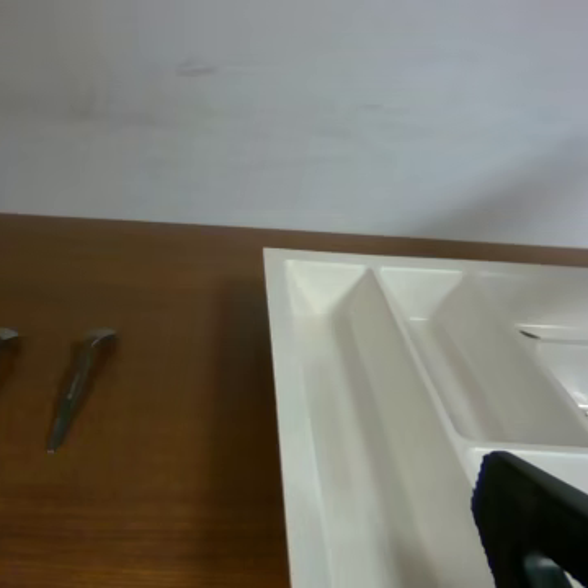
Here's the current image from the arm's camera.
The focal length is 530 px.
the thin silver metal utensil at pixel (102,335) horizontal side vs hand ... Left
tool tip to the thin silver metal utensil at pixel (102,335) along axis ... 29 cm
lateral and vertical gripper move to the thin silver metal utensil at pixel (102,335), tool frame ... Left by 10 cm / down by 14 cm
